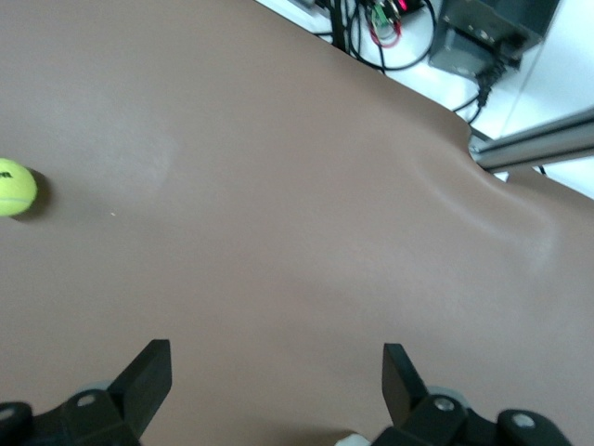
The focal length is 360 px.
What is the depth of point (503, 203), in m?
0.558
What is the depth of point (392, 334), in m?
0.541
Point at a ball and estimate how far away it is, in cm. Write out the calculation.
Position in the image: (17, 181)
Edges: (18, 163), (18, 213)
Span in pixels = 213 - 163 = 50 px
Real span ~ 5.9 cm
Distance = focal length * real span / span in pixels = 360 * 5.9 / 50 = 42.5 cm
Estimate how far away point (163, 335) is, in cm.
49.3
